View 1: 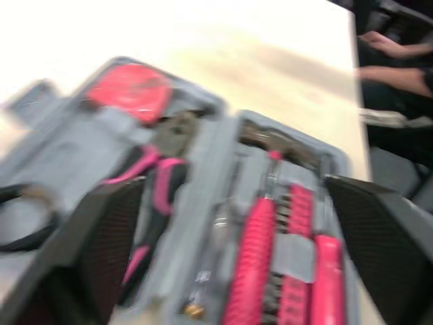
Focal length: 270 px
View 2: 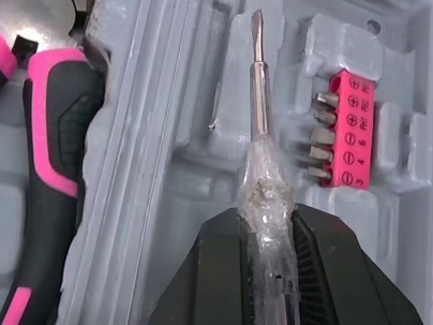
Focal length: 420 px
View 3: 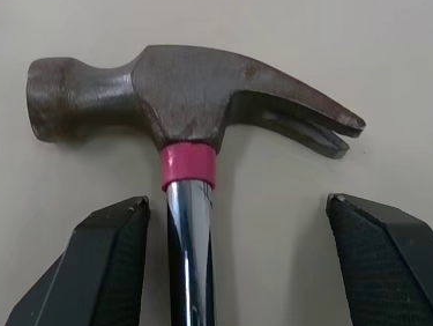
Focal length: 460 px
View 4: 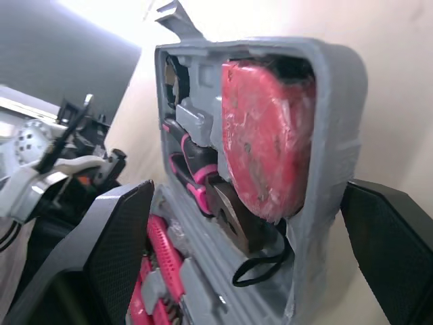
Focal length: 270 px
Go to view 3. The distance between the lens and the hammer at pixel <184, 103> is 101 mm.
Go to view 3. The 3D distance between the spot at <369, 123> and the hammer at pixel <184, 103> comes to 46 mm.
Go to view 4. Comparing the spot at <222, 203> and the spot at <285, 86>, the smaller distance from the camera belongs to the spot at <285, 86>.
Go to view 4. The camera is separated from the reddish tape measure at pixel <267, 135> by 83 mm.
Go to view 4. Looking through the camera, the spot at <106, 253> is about 62 mm away.
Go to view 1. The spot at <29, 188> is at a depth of 164 mm.
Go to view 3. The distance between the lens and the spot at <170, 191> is 96 mm.
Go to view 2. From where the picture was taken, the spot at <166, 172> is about 127 mm away.
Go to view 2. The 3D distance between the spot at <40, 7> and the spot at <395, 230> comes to 144 mm.
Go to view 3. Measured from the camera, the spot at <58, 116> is 102 mm away.
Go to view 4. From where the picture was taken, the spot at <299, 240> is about 87 mm away.
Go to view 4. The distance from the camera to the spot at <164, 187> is 254 mm.
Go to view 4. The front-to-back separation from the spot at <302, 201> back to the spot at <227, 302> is 64 mm.
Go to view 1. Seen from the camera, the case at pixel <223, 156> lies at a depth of 212 mm.
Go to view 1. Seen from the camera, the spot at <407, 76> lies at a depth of 837 mm.
